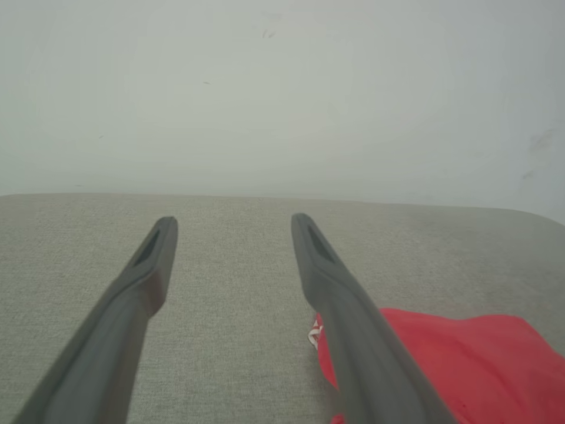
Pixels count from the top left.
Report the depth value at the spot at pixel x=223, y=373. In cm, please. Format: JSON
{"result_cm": 22.2}
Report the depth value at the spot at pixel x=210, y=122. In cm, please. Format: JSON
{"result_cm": 57.2}
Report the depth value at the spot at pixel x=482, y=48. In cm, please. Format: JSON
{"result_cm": 60.8}
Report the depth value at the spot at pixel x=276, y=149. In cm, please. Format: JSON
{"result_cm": 63.0}
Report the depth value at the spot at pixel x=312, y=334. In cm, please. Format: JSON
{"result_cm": 26.1}
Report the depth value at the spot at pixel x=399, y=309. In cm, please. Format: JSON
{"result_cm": 31.0}
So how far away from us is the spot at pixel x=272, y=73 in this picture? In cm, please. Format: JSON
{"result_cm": 54.8}
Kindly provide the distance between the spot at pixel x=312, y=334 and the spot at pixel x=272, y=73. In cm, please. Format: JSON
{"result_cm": 47.3}
